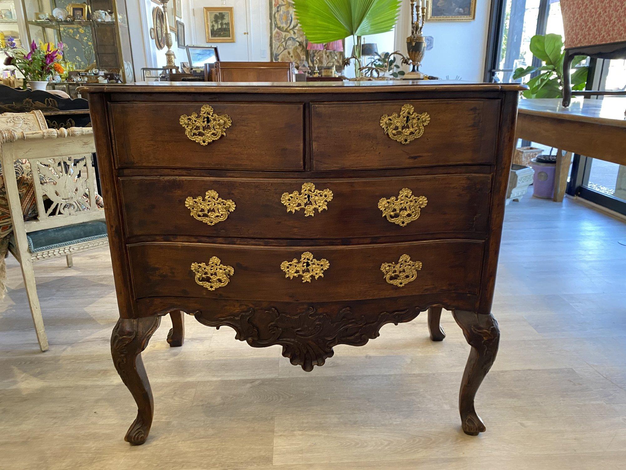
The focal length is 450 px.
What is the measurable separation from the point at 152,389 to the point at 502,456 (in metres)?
1.15

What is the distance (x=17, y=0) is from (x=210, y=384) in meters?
5.00

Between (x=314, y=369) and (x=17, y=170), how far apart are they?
148 cm

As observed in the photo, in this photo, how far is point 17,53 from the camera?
320cm

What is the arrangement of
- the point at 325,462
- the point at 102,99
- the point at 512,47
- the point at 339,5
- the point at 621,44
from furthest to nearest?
the point at 512,47
the point at 339,5
the point at 621,44
the point at 325,462
the point at 102,99

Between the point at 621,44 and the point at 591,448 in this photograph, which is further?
the point at 621,44

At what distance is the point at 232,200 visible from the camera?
1.07 m

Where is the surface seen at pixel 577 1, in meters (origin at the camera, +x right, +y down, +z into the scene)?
(1.02, -0.90, 1.72)

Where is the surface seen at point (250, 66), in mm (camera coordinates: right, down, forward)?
(-253, -684, 1821)

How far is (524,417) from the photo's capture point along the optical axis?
1.41 meters

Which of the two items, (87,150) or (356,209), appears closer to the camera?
(356,209)

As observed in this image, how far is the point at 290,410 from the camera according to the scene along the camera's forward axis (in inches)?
57.6

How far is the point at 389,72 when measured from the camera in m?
5.53

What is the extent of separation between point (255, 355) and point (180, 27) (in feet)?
27.3

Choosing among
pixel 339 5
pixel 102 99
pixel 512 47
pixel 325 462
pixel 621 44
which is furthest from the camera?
pixel 512 47

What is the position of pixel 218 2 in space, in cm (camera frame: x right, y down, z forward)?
(-192, -475, 912)

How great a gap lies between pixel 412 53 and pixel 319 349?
4.54 feet

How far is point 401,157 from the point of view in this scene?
3.42ft

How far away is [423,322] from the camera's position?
2.02m

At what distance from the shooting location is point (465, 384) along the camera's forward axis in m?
1.31

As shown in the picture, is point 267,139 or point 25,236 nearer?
point 267,139

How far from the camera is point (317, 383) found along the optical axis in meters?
1.60

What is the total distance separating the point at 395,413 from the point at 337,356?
1.19 ft
